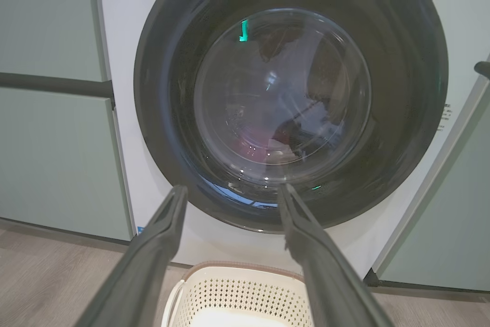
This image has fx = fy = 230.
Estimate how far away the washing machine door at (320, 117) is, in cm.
36.7
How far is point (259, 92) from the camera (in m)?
0.412
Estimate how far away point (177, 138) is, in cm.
42.9
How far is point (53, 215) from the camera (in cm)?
61.7
